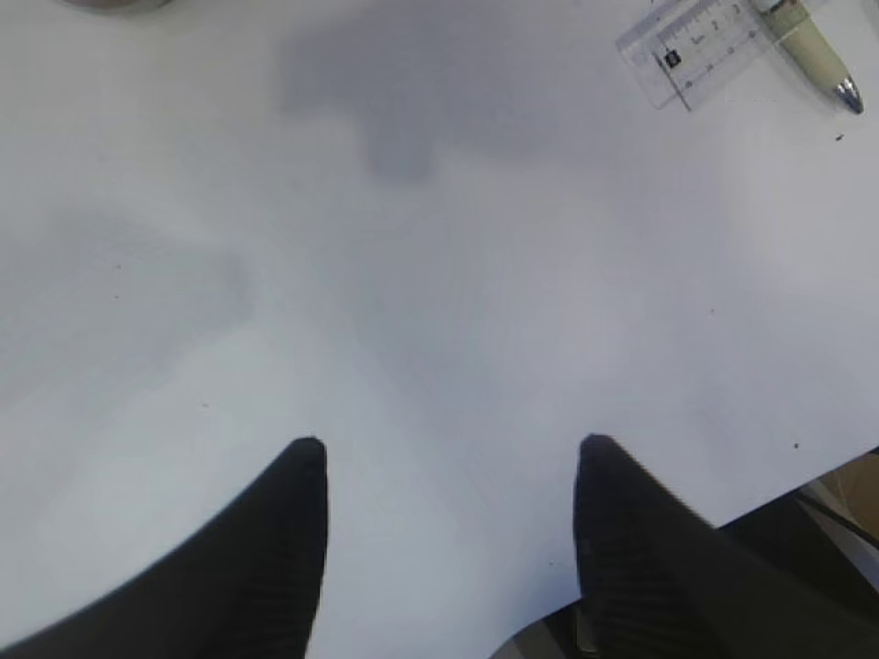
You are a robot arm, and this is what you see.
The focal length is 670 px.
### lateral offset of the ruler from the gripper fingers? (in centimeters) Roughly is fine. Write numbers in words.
nine centimetres to the right

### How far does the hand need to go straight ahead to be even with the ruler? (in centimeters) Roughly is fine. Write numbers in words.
seventeen centimetres

